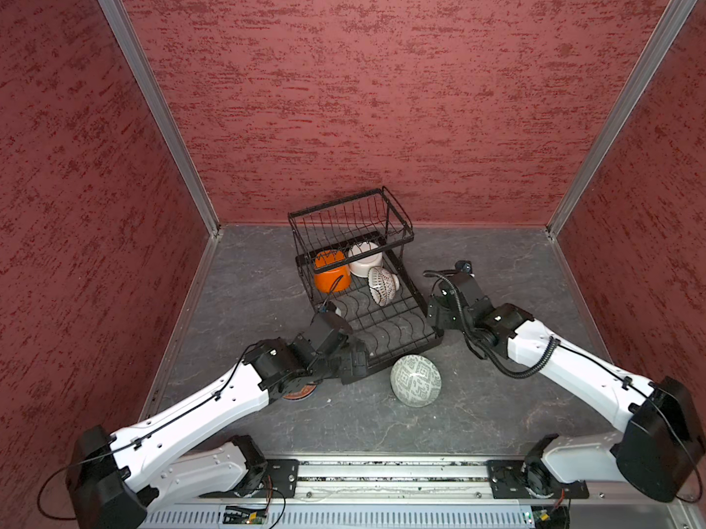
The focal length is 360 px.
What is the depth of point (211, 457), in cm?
58.7
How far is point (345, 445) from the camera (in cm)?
79.7
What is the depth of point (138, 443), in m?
0.42
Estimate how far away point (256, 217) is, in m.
1.25
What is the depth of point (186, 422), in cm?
44.7
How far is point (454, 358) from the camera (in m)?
0.94
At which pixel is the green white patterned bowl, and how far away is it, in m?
(417, 381), 0.864 m
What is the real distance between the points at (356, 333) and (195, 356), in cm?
42.1
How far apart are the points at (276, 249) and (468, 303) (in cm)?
73.7
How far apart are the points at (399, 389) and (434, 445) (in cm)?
14.0
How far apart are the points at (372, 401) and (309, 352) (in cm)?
36.9
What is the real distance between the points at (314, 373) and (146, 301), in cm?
58.2
